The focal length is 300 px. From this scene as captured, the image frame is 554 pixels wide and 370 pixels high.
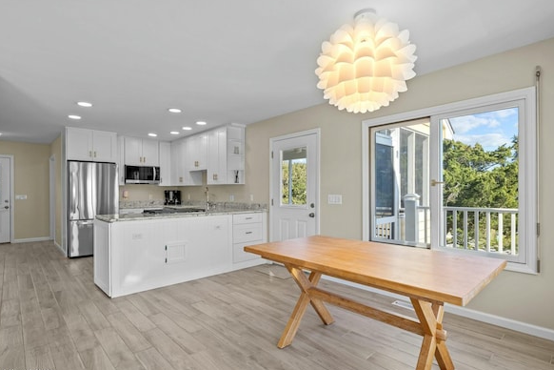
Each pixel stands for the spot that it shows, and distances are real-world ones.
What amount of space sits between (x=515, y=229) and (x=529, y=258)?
40cm

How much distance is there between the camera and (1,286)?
356 centimetres

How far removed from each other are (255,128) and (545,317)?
4.22 meters

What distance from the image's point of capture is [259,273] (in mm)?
4277

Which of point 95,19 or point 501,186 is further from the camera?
point 501,186

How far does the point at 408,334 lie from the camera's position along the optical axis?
97.0 inches

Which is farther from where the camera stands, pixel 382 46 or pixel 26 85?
pixel 26 85

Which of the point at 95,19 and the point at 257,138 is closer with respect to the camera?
the point at 95,19

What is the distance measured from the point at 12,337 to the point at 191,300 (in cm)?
148

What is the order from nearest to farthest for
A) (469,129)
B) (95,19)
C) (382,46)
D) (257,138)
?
(382,46) → (95,19) → (469,129) → (257,138)

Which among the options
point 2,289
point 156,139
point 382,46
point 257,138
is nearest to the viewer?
point 382,46

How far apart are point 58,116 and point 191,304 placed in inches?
144

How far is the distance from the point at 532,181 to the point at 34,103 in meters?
5.51

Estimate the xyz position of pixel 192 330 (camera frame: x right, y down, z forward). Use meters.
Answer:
(-0.72, 1.24, 2.49)

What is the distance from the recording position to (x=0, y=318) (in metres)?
2.68

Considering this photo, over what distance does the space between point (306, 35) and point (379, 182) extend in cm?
209

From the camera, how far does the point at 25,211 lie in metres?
6.65

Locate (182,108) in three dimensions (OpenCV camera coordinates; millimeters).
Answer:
(-1343, -1083, 4158)

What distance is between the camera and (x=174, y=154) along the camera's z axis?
6697mm

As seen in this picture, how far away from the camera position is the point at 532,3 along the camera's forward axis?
6.43 feet

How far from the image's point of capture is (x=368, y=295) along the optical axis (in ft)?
11.0

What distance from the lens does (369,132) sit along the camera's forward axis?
11.8 feet

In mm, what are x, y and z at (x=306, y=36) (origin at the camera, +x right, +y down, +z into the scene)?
(221, -1135, 2289)
